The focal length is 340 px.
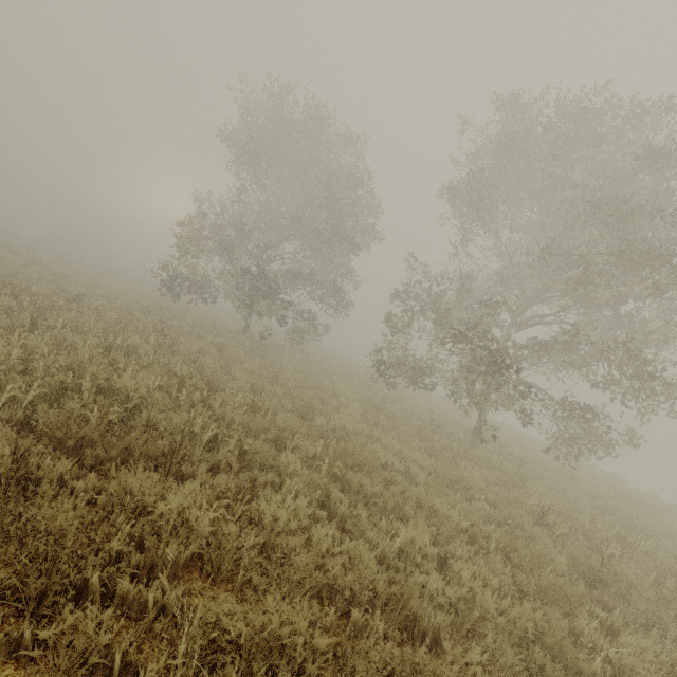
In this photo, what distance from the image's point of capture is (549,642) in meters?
3.67

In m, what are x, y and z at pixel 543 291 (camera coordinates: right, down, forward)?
(8.22, -1.89, 13.59)

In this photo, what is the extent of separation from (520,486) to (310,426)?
701cm

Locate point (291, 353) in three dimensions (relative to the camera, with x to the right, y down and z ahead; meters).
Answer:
(-2.70, 0.88, 19.41)

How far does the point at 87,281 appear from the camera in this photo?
1883 centimetres

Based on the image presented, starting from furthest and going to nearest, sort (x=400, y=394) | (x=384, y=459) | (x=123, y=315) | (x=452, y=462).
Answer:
(x=400, y=394)
(x=123, y=315)
(x=452, y=462)
(x=384, y=459)

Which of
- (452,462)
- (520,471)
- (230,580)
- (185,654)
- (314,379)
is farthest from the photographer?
(314,379)

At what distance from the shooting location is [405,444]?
32.9 ft

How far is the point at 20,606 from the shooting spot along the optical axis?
7.99 feet

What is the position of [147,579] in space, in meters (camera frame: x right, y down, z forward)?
(-1.74, 2.20, 3.09)

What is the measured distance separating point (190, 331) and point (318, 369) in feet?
21.0

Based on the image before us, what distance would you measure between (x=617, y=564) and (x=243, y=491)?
766 cm

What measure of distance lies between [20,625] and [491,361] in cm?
988

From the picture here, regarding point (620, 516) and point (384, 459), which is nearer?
point (384, 459)

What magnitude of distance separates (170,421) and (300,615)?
4.21 meters

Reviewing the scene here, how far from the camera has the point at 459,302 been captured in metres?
14.0

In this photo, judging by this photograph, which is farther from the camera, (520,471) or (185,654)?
(520,471)

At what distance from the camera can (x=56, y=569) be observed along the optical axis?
259 cm

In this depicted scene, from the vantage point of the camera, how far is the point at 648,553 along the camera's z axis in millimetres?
7773

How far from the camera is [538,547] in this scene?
5.34 metres

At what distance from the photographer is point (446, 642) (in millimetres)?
3258

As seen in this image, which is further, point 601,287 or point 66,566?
point 601,287

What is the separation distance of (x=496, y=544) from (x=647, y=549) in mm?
5094
